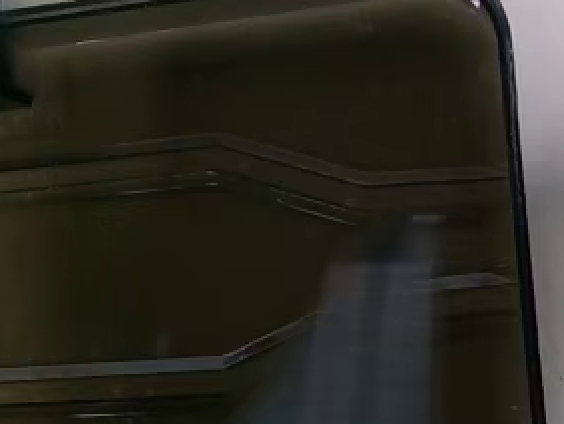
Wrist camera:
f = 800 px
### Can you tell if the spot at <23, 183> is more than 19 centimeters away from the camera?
nope

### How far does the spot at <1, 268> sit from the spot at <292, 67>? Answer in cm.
5.6

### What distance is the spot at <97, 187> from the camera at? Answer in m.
0.127

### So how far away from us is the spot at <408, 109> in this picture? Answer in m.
0.110

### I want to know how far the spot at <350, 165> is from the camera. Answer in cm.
11.2

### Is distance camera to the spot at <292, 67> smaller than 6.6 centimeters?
nope

